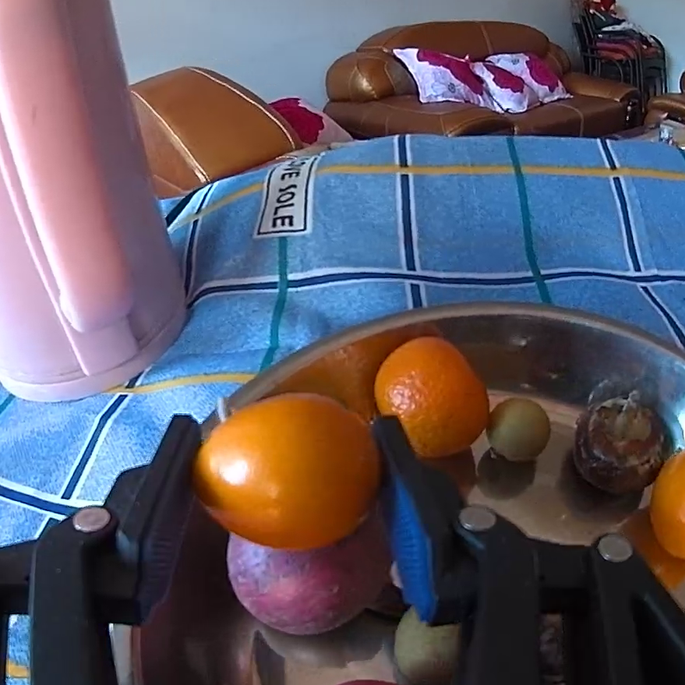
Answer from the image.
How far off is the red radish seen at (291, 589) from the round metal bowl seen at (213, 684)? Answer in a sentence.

The direct distance between the round metal bowl seen at (213, 684) and the red radish seen at (291, 589) works out to 4.9 centimeters.

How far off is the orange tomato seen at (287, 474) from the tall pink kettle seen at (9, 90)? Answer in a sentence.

The direct distance between the tall pink kettle seen at (9, 90) and the orange tomato seen at (287, 474) works out to 13.1 centimeters.

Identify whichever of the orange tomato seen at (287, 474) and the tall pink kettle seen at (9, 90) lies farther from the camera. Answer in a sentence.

Ranking the orange tomato seen at (287, 474) and the tall pink kettle seen at (9, 90) by depth, the farther comes out as the tall pink kettle.

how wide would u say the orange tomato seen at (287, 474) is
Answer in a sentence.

To grasp the orange tomato seen at (287, 474), the gripper must open about 3.9 centimeters.

